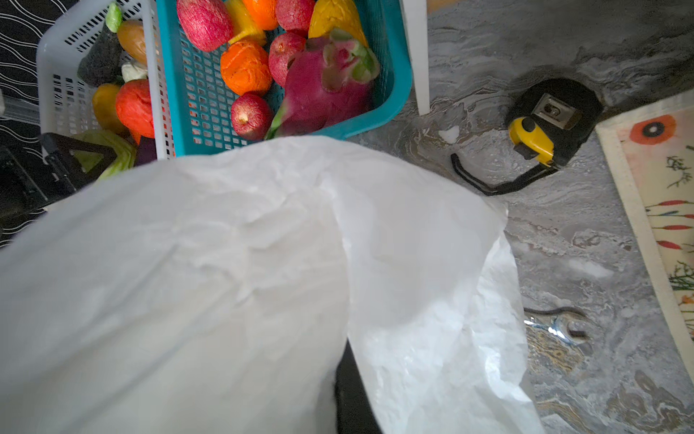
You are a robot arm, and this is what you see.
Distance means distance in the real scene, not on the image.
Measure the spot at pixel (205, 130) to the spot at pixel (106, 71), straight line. I'd say 269mm.
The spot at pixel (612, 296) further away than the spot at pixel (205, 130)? Nope.
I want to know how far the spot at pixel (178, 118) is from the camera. Depth: 280mm.
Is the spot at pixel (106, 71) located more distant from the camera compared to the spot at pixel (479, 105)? Yep.
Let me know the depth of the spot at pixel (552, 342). Somewhere near 241mm.
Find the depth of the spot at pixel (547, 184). It's about 243mm away.
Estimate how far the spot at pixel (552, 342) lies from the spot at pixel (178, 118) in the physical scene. Just about 458mm.
